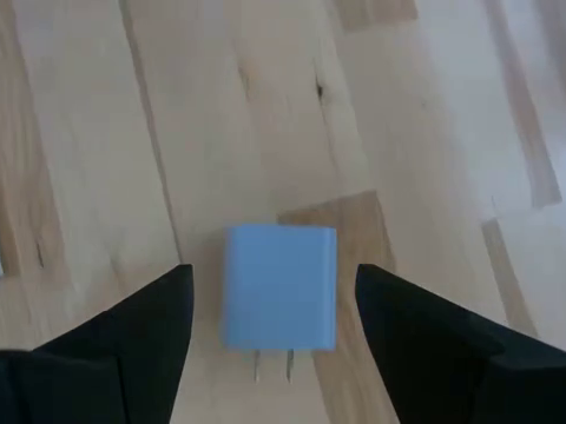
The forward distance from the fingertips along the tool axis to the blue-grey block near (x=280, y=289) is 2.5 centimetres.
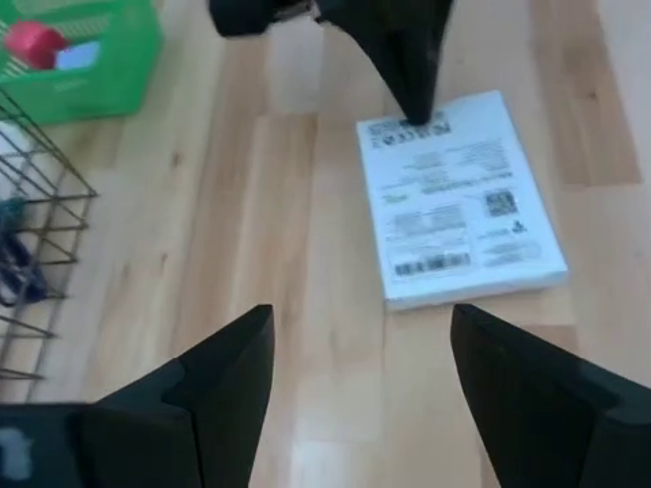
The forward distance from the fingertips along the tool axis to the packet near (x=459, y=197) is 14.1 centimetres.
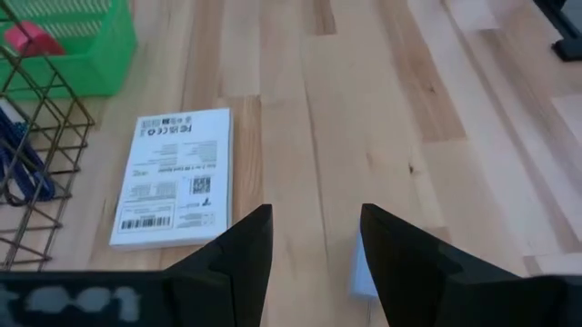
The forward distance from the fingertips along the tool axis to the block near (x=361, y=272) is 5.6 centimetres.
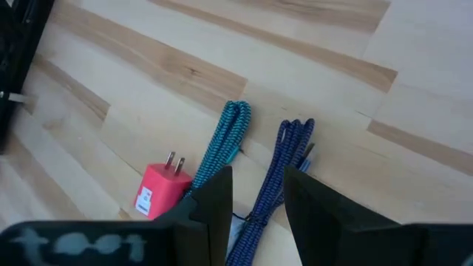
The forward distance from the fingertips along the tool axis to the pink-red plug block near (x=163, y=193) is 7.3 centimetres.
